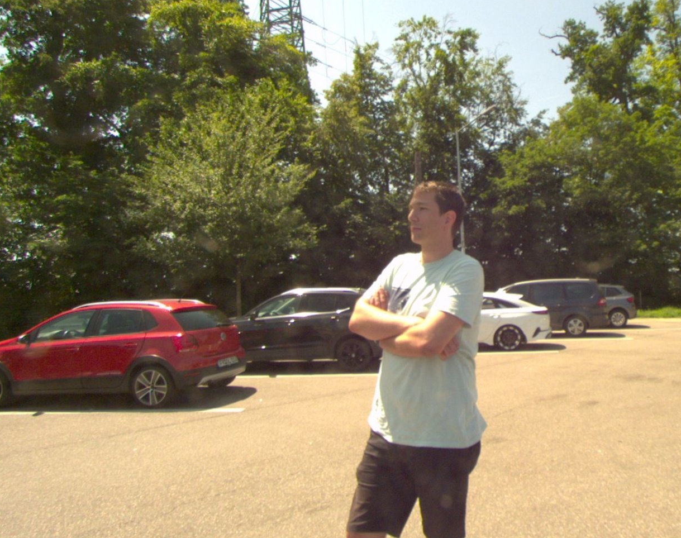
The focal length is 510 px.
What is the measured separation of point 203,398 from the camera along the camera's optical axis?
8.85 metres

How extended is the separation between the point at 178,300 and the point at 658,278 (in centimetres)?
2667

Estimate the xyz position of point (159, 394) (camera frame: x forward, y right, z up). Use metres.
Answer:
(7.65, -2.32, -1.72)

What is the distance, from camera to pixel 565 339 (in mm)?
13635

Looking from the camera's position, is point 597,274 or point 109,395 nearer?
point 109,395

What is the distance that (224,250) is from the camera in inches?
746

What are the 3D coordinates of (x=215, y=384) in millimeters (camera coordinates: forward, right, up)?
(7824, -1652, -1659)

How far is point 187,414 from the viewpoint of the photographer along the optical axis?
25.7ft

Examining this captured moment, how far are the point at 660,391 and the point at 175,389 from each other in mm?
6856

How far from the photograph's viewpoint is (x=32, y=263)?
898 inches

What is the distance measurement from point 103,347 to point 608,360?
352 inches

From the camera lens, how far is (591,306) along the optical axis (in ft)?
43.2

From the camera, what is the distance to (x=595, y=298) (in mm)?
13145

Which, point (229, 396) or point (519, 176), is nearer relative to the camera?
point (229, 396)

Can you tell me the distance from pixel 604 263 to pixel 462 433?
29838mm

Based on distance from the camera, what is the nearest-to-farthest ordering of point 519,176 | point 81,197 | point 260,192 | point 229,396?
1. point 229,396
2. point 260,192
3. point 81,197
4. point 519,176

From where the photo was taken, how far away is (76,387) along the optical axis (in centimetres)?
787

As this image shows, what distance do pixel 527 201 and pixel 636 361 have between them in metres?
16.8

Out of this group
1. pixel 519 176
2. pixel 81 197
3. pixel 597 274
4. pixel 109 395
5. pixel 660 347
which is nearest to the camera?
pixel 109 395

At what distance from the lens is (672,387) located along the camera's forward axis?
6.84 m

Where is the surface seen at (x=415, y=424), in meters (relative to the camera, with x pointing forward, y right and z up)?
(1.79, 0.28, -0.56)

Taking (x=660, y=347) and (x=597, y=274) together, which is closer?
(x=660, y=347)

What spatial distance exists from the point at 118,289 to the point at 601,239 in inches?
889
